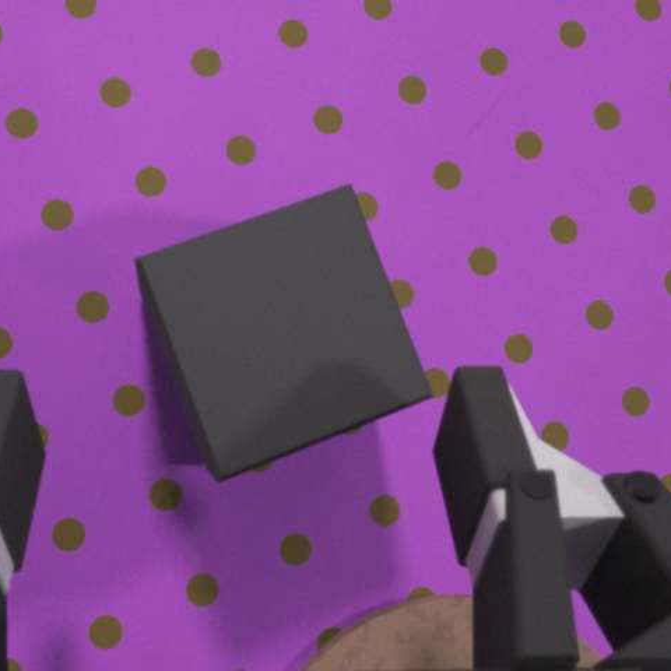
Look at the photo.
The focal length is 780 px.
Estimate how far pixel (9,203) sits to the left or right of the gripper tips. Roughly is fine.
Left 54 millimetres

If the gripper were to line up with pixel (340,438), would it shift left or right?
Right

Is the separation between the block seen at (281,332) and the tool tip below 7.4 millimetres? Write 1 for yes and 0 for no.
0

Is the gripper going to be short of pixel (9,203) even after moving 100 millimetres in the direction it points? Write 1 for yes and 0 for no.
0

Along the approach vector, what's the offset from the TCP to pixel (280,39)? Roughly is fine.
Around 103 millimetres

